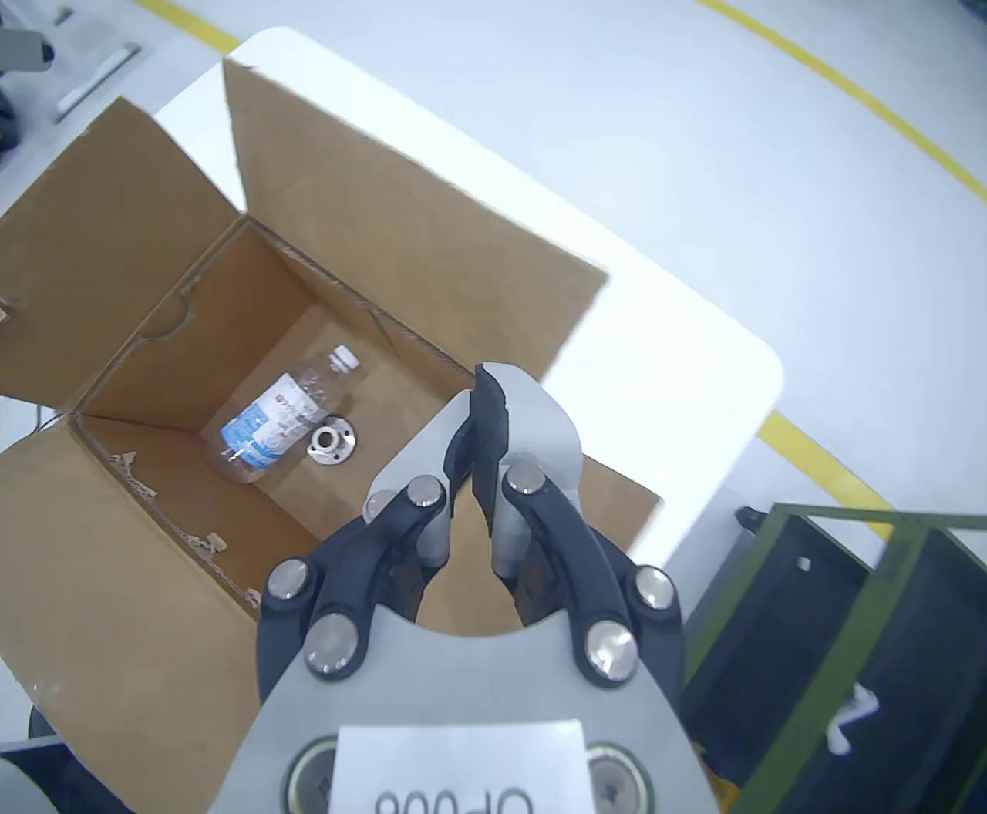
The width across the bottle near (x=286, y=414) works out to 6.4cm.
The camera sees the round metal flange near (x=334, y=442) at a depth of 41.9cm.
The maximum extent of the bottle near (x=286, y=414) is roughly 17.7cm.
